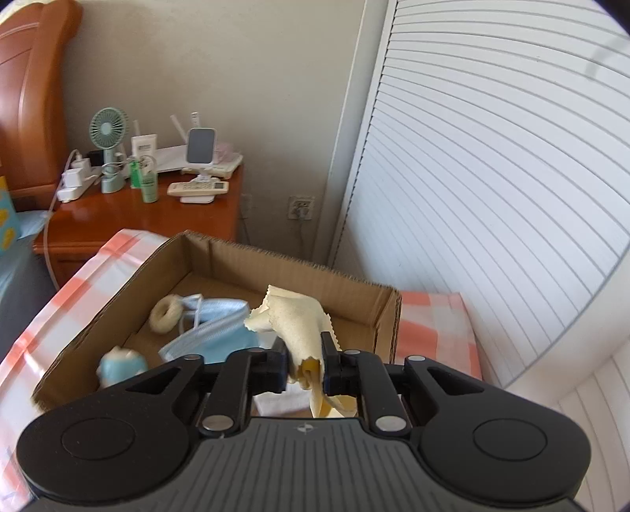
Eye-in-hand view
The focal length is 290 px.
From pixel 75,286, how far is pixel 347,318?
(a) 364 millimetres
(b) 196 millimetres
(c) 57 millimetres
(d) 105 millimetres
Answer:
(a) 364 millimetres
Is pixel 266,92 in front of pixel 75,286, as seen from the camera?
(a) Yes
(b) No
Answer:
(b) No
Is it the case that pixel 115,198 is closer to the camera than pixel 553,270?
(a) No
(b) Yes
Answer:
(a) No
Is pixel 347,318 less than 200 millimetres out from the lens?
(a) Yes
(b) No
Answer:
(b) No
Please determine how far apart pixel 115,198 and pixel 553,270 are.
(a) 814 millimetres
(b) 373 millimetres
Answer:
(a) 814 millimetres
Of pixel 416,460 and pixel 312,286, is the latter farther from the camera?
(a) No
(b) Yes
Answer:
(b) Yes
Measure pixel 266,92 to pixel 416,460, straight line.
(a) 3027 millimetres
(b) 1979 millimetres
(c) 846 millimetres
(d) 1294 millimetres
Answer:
(c) 846 millimetres
